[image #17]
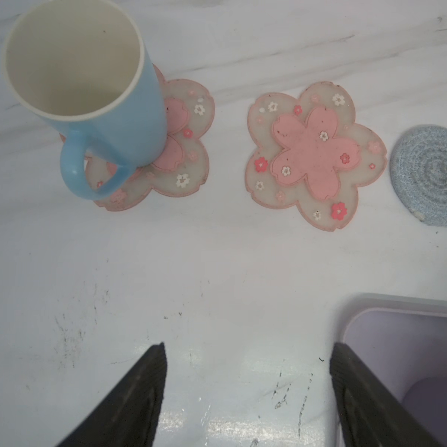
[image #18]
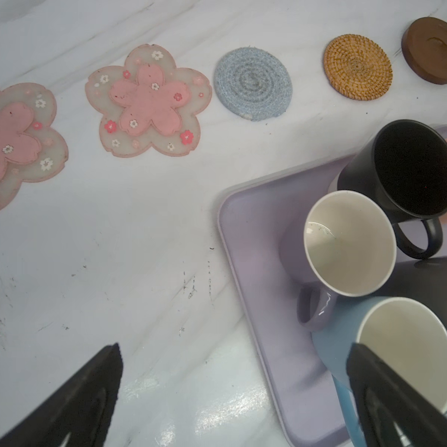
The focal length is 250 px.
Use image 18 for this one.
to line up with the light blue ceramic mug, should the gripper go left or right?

right

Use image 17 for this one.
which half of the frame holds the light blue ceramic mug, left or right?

left

